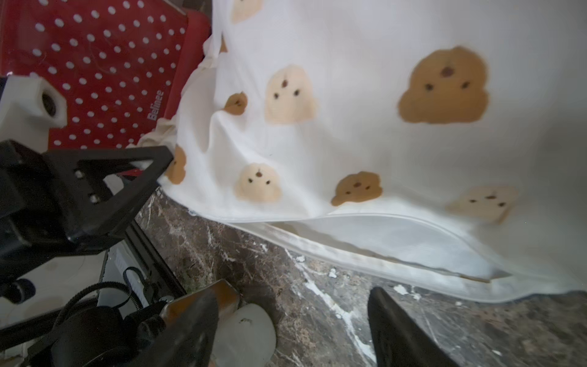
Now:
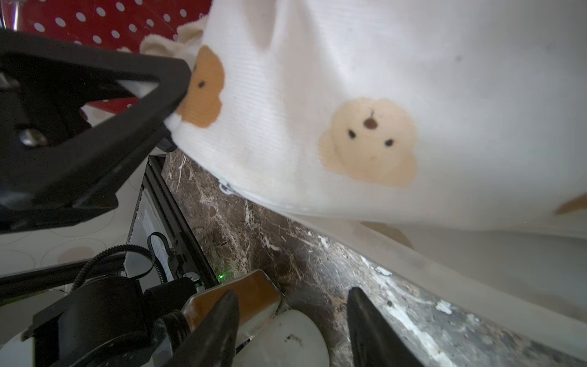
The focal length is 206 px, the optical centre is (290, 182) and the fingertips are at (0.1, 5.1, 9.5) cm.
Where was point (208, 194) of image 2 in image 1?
[176, 226]
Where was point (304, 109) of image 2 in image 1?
[224, 173]
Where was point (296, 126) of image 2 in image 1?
[221, 180]
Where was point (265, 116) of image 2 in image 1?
[206, 178]
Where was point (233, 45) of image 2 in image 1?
[190, 147]
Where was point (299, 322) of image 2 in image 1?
[252, 310]
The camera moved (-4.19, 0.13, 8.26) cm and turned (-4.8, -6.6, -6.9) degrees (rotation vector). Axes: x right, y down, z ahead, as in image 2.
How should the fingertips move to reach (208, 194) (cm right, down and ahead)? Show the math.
Match in image 1: (176, 226)
Lens distortion: small
Without the rotation = (176, 226) rotated by (4.8, 6.6, 6.9) degrees = (203, 195)
Shift in x = 203 - 208 = -5 px, too small to triangulate
Depth ≈ 31.2 cm
Right of the camera = (x - centre x) * depth / focal length = (208 - 290) * 31.2 / 206 = -12.4 cm
Down from the camera = (y - centre y) * depth / focal length = (194 - 182) * 31.2 / 206 = 1.8 cm
Offset = (right, down, depth) - fingertips = (-12.4, 1.8, 31.2) - (0.1, 5.1, 9.5) = (-12.5, -3.3, 21.7) cm
Between the fingers? no
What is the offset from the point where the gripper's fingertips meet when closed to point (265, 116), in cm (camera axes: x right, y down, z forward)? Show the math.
Match in image 1: (206, 178)
Lens distortion: small
Without the rotation = (206, 178) rotated by (4.8, 6.6, 6.9) degrees = (234, 153)
Shift in y = 153 - 116 = 37 px
Pixels from centre = 153 - 182 = -29 px
Depth = (focal length * move down - pixels from centre * move ahead) / shift = (206 * 0.13 - (-29) * 8.26) / 37 = (26.78 - (-239.54)) / 37 = 266.32 / 37 = 7.2 cm
Right of the camera = (x - centre x) * depth / focal length = (265 - 290) * 7.2 / 206 = -0.9 cm
Down from the camera = (y - centre y) * depth / focal length = (116 - 182) * 7.2 / 206 = -2.3 cm
Offset = (right, down, depth) - fingertips = (-0.9, -2.3, 7.2) - (0.1, 5.1, 9.5) = (-1.0, -7.4, -2.3) cm
Between the fingers? no
